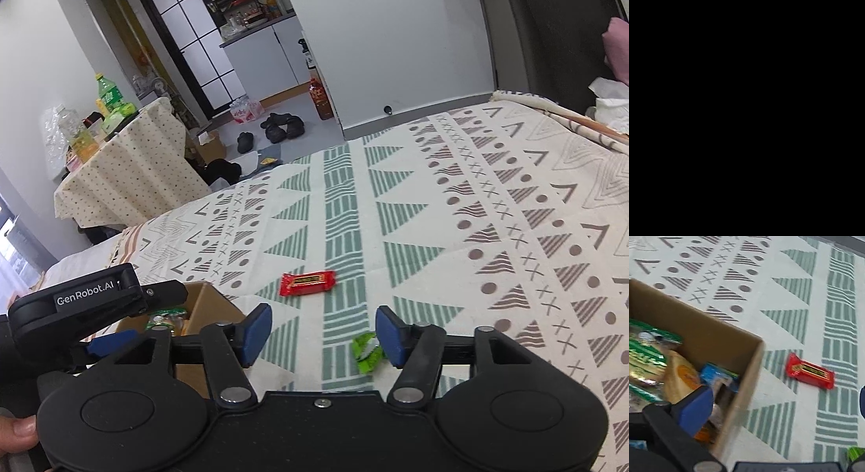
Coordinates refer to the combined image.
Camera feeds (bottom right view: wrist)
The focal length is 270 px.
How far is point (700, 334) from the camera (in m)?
0.236
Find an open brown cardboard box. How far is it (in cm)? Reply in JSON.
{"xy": [733, 367], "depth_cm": 25.2}
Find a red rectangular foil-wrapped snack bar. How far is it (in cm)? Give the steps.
Pixel: (810, 371)
Edge pixels: (786, 362), (834, 386)
Size in pixels = sqrt((834 - 786)^2 + (386 - 362)^2) = 54 px
Real size ≈ 6.7 cm
Distance from the camera = focal length * real size / size in pixels = 270 * 6.7 / 54 = 33.5 cm
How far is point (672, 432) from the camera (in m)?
0.074
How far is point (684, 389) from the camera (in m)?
0.210
